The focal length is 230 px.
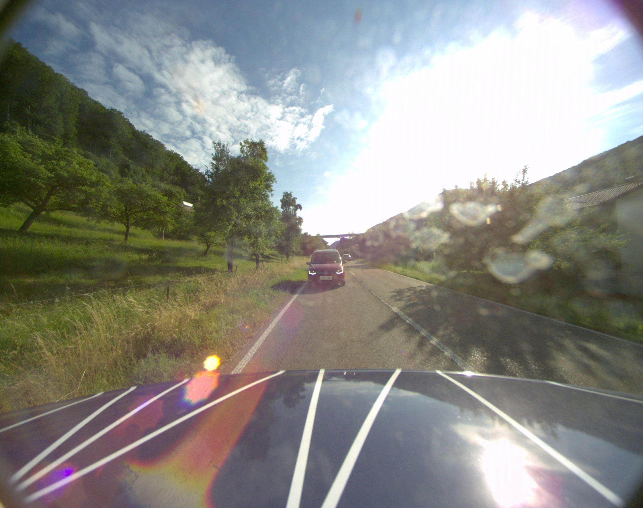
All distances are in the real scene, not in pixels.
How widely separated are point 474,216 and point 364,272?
9.21 meters

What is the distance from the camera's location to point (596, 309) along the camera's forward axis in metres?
11.2

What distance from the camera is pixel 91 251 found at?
12.0 meters

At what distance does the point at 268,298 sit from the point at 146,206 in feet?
55.5

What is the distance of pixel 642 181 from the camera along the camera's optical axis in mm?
20174

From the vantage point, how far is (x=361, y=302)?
24.9 feet

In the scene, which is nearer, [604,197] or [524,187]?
[524,187]

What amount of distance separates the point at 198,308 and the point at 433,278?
35.4 feet

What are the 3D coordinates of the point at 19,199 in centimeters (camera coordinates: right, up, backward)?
(-1810, 343, -1348)

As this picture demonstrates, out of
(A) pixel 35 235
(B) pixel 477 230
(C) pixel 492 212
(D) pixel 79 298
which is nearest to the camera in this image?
(D) pixel 79 298

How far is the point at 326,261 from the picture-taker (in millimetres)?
12844

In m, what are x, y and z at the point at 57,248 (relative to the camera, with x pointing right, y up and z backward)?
(-14.62, 0.42, -12.44)

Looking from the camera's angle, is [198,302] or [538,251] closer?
[198,302]

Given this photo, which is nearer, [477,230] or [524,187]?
[477,230]

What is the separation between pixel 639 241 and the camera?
19.8 meters

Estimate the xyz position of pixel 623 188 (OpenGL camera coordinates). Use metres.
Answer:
(27.88, 6.32, -20.93)

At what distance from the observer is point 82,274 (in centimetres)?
1018

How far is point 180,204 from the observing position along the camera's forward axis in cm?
3063

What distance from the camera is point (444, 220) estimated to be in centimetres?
1315

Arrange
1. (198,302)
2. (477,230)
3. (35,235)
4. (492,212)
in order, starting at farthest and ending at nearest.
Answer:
1. (35,235)
2. (492,212)
3. (477,230)
4. (198,302)

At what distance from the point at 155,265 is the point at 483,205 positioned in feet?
60.1

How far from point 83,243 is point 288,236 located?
23.6m

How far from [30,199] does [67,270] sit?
11.2 meters
